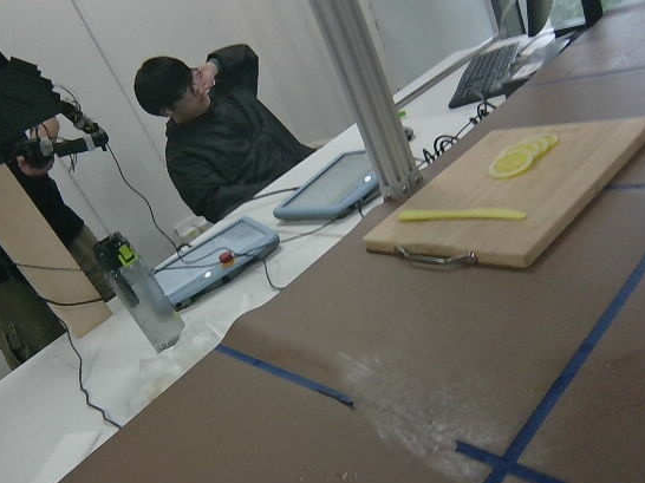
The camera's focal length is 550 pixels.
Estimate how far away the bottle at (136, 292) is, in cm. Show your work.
Physical size ≈ 6.4 cm
Edge pixels: (123, 301), (155, 280)
Apparent size = √((155 − 123)² + (301 − 280)²) = 38 px
Depth = focal length × physical size ÷ apparent size = 550 × 6.4 ÷ 38 = 92.6 cm
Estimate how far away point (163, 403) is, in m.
0.653
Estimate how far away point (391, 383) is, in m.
0.515
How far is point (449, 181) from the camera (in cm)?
78.3
